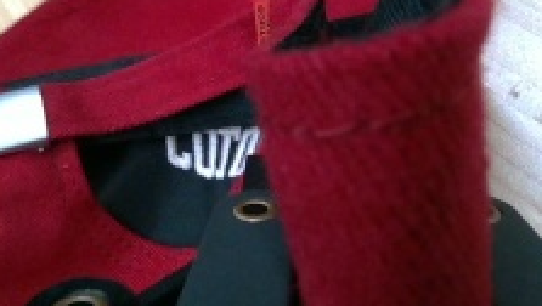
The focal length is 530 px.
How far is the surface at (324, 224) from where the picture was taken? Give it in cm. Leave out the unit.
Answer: 5.0
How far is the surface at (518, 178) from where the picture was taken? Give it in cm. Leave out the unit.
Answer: 19.1
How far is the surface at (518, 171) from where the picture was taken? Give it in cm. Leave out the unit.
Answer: 19.2
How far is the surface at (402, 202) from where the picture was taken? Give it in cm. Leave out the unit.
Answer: 4.7
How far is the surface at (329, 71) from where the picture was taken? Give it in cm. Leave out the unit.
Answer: 4.2
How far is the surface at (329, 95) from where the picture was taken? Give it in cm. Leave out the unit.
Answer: 4.3
